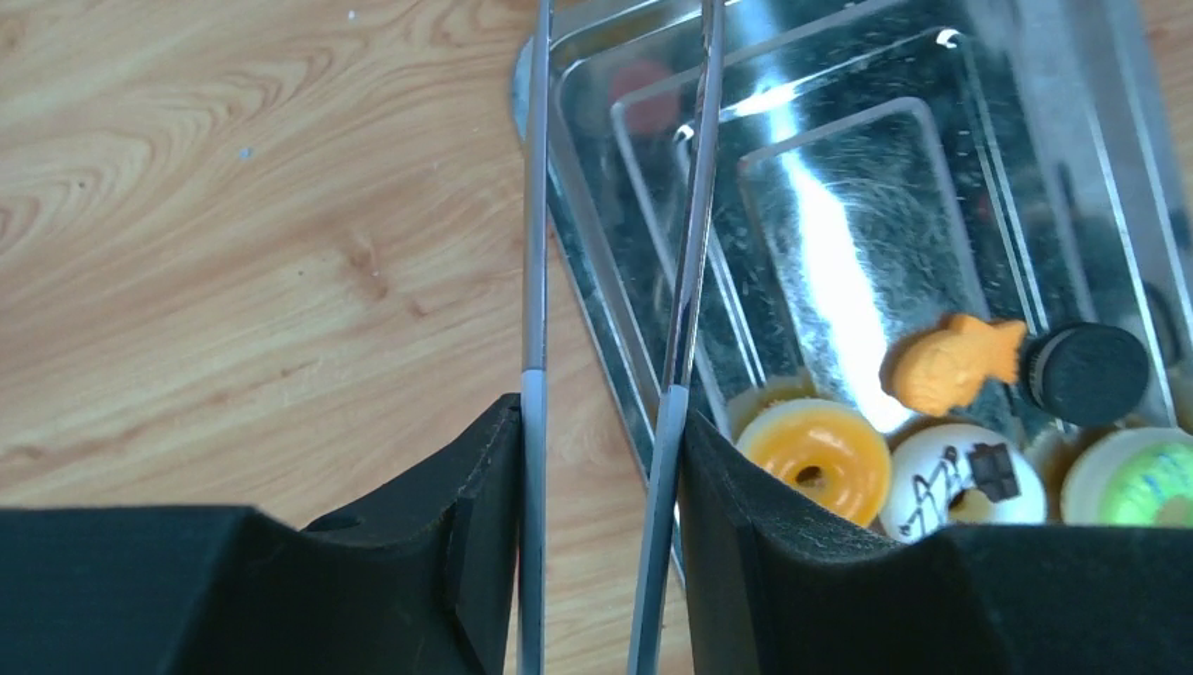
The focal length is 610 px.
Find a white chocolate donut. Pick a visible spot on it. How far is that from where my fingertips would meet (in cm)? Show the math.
Where the fingertips would meet: at (604, 419), depth ~ 14.9 cm
White chocolate donut: at (930, 471), depth ~ 25.8 cm
Ahead = object depth - fingertip depth = 25.8 - 14.9 = 10.9 cm
Right of the fingertips ~ 13.9 cm
Down from the fingertips ~ 3.6 cm
Total distance = sqrt(ahead**2 + right**2 + down**2) = sqrt(10.9**2 + 13.9**2 + 3.6**2) = 18.0 cm
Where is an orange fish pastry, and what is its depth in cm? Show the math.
Pixel: (962, 355)
Edge pixels: (892, 392), (1026, 329)
Size in the image = sqrt((1026 - 892)**2 + (392 - 329)**2) = 148 px
Actual size ~ 6.7 cm
Depth = focal length * actual size / size in the image = 610 * 6.7 / 148 = 27.6 cm
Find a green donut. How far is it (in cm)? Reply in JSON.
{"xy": [1150, 488], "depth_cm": 25.0}
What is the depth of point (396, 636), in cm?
5.8
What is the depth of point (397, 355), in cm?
29.8
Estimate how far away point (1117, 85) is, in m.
0.26
